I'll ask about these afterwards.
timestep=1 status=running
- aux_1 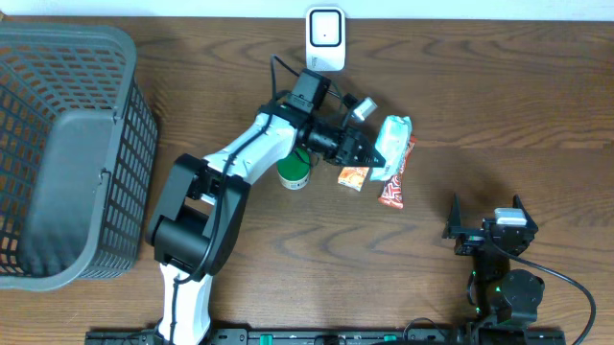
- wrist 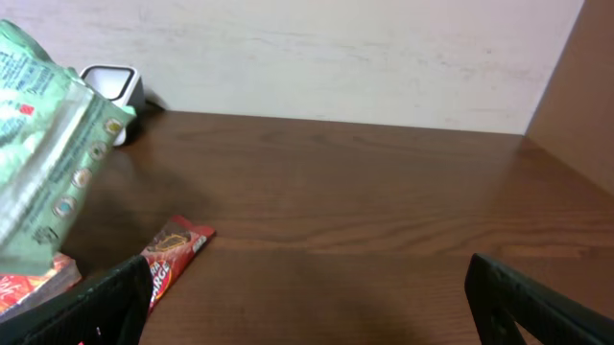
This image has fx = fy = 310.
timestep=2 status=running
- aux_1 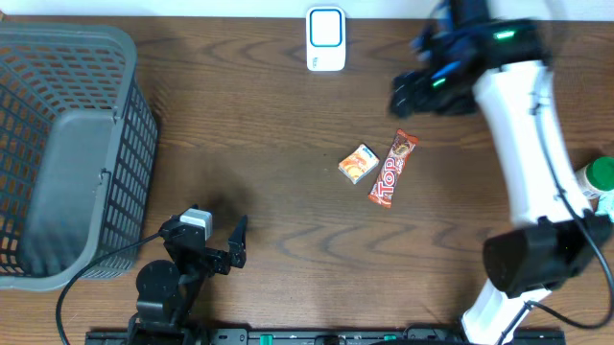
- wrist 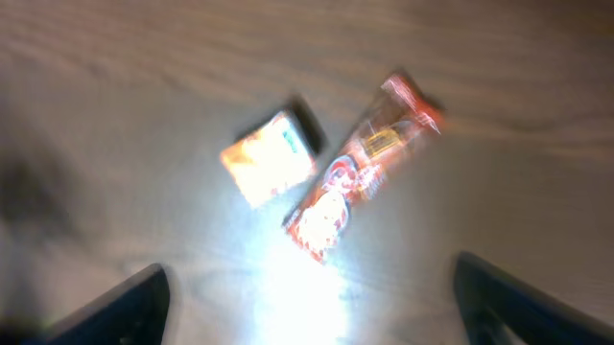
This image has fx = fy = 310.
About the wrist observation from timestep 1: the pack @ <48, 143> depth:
16.5cm
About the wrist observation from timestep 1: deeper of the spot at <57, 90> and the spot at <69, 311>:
The spot at <57, 90>
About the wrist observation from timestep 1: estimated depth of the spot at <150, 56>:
52.9cm
